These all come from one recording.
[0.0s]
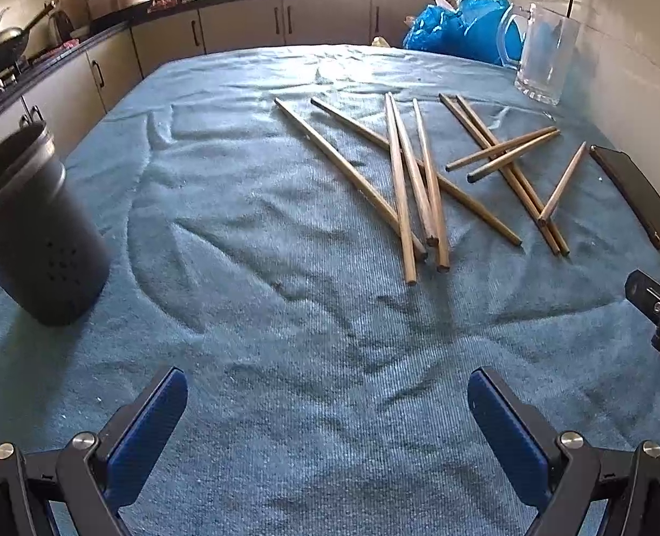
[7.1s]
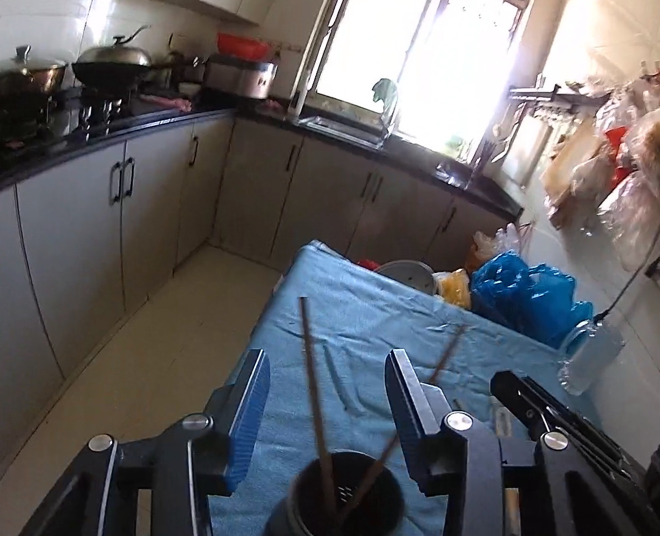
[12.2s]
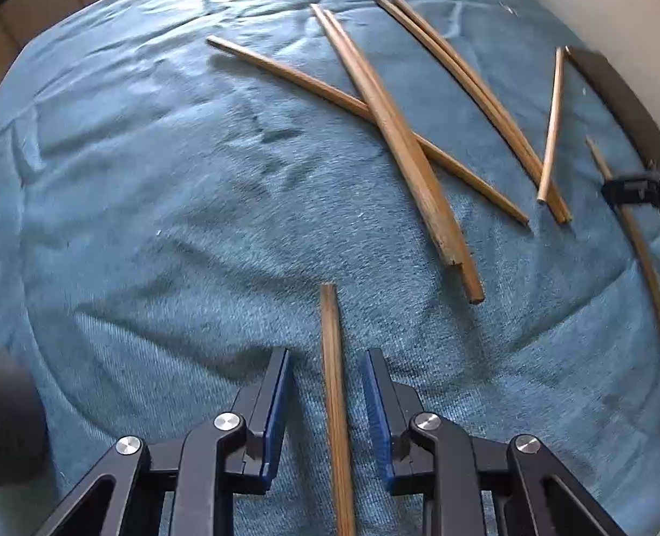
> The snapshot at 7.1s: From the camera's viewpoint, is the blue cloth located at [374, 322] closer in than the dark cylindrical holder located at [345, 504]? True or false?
false
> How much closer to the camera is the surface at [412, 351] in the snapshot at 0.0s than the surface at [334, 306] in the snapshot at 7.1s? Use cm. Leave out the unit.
35.9
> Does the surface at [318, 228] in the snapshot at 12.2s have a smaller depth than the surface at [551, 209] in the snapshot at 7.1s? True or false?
true
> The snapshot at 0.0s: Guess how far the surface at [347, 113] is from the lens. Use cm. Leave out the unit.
30.1
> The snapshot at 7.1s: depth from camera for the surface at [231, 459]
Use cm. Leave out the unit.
6.8
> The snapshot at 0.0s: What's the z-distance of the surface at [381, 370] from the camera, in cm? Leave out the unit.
14.8
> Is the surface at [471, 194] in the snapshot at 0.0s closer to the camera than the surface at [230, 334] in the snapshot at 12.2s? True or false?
false
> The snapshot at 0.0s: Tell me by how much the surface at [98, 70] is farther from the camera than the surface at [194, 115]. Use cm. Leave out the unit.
59.3
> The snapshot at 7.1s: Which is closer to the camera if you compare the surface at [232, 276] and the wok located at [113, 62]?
wok located at [113, 62]
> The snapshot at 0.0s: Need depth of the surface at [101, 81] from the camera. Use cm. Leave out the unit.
93.8
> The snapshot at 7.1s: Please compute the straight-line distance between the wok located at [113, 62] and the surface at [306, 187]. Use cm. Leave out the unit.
102.7
